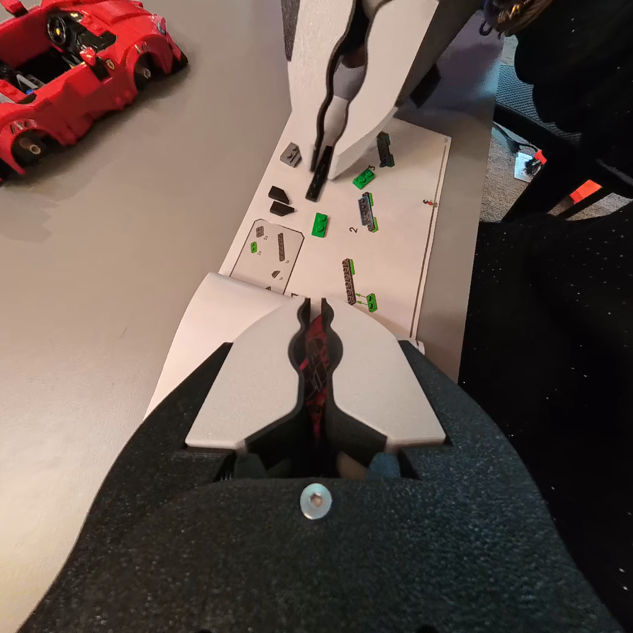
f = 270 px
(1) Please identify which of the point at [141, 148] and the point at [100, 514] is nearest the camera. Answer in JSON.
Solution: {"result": "point at [100, 514]"}
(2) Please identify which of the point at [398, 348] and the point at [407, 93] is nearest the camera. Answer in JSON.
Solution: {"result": "point at [398, 348]"}
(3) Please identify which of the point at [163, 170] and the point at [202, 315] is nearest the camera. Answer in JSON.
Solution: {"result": "point at [202, 315]"}
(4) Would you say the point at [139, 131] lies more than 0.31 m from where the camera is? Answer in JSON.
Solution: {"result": false}
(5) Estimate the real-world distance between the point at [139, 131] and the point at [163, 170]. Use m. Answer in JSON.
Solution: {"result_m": 0.036}
